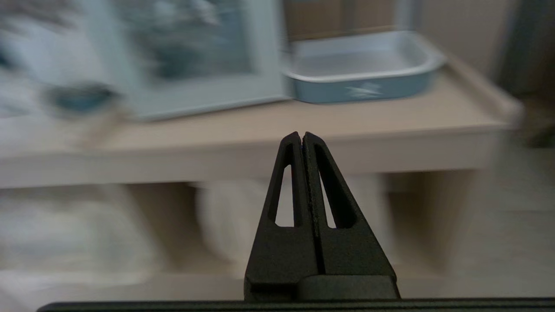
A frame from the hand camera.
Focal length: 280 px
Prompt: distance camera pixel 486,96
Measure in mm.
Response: 525

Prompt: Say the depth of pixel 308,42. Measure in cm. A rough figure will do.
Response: 88

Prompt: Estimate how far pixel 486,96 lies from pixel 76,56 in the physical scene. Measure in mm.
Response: 1030

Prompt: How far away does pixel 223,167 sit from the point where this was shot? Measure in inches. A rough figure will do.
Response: 24

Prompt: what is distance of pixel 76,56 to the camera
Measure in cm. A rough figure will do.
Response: 81

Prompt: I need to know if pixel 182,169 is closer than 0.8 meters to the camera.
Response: yes

